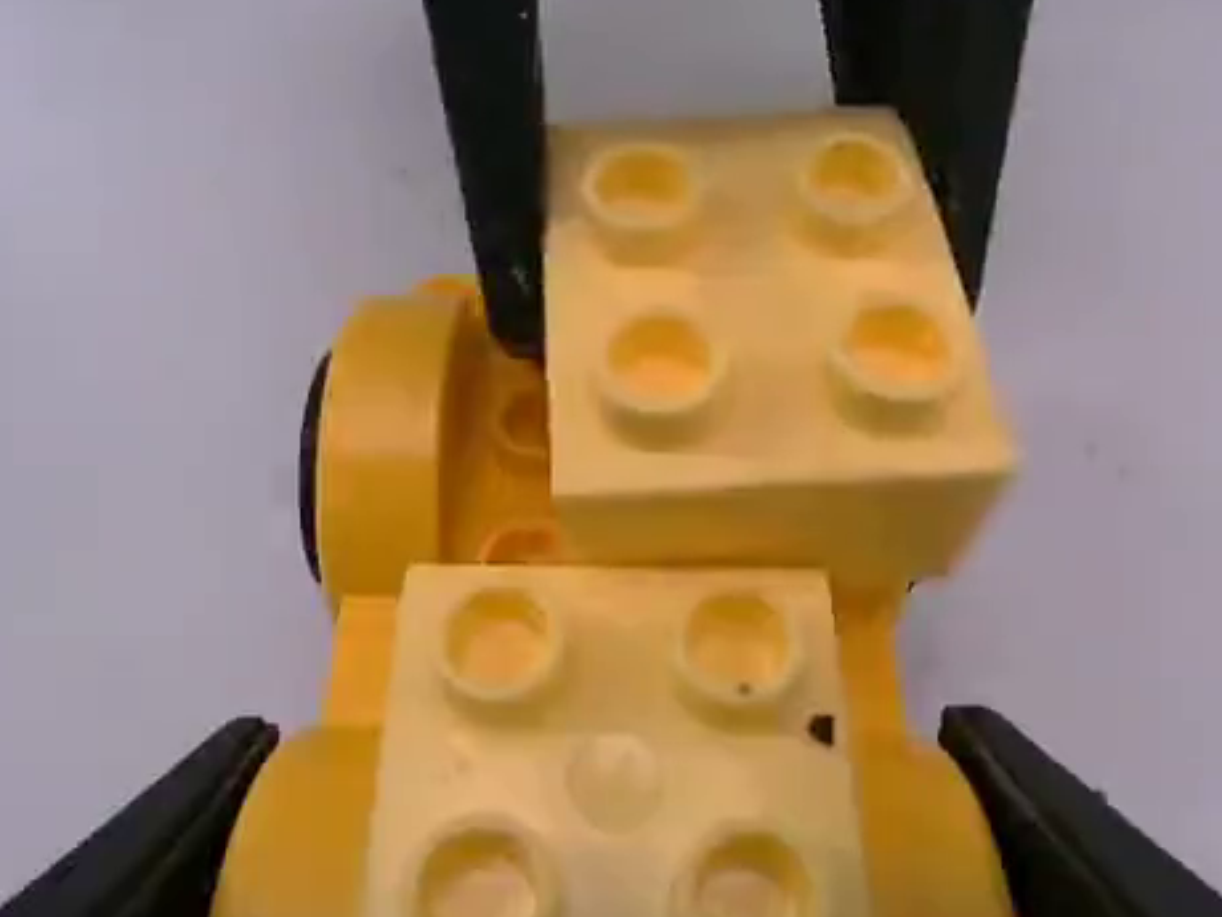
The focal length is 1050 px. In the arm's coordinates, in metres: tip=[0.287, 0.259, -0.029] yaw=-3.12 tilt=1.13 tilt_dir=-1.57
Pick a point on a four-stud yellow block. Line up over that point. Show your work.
Four-stud yellow block: at (763, 314)
Going straight down, the gripper lands at: (619, 774)
Error right in the picture: about 0.011 m
Error up in the picture: about 0.024 m
Picture right, in the arm's axes = (cos(yaw), sin(yaw)) = (cos(-3.12), sin(-3.12)) = (-1.000, -0.022)
Picture up, in the arm's axes = (-sin(yaw), cos(yaw)) = (0.022, -1.000)
Move = error right * picture right + error up * picture up = 0.011 * (-1.000, -0.022) + 0.024 * (0.022, -1.000) = (-0.010, -0.024) m
Goal = tip + move = (0.287, 0.259) + (-0.010, -0.024) = (0.277, 0.235) m
Distance to move = sqrt((-0.010)^2 + (-0.024)^2) = 0.026 m
Lined up to begin with (within 0.02 m)? 0.026 >= 0.02, so no
